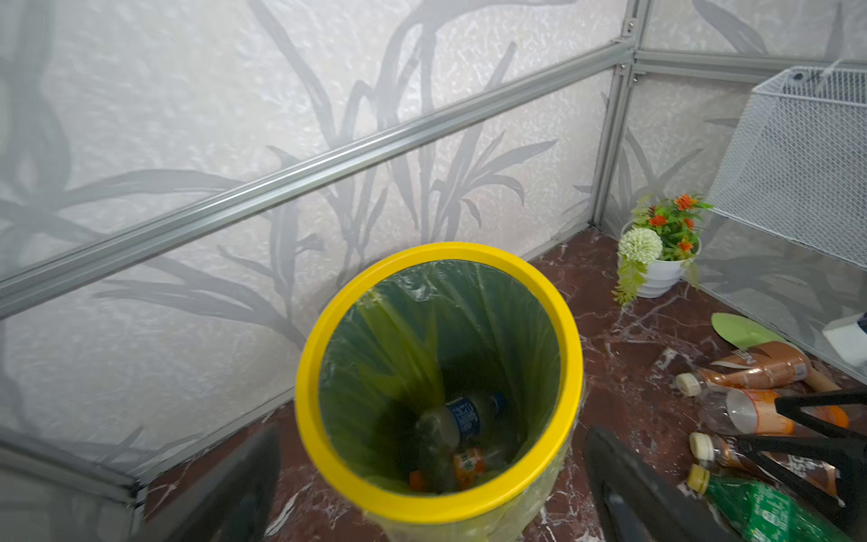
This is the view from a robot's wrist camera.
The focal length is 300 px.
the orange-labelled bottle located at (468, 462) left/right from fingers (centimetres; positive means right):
+6
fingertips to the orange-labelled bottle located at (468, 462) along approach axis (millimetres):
220
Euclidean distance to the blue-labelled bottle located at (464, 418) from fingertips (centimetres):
41
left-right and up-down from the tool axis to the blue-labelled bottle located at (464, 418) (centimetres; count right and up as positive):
(+5, -32)
